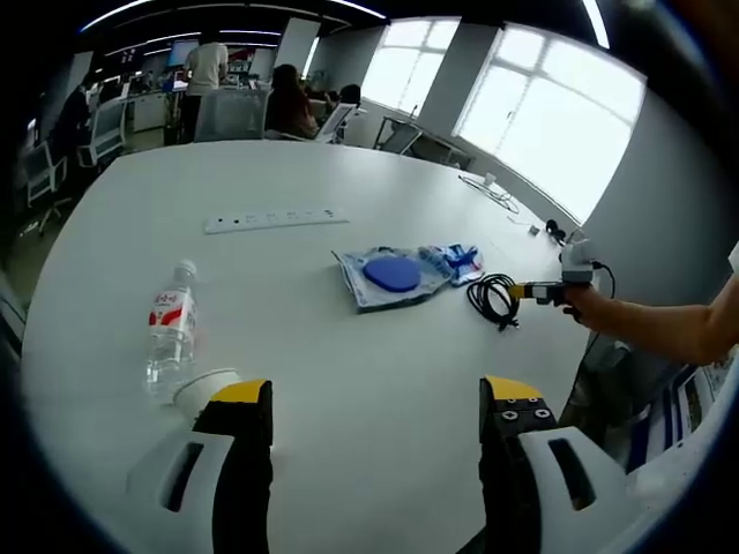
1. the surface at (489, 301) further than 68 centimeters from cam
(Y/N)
N
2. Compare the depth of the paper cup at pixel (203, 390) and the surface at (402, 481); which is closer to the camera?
the paper cup at pixel (203, 390)
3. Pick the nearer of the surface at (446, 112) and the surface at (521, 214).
the surface at (521, 214)
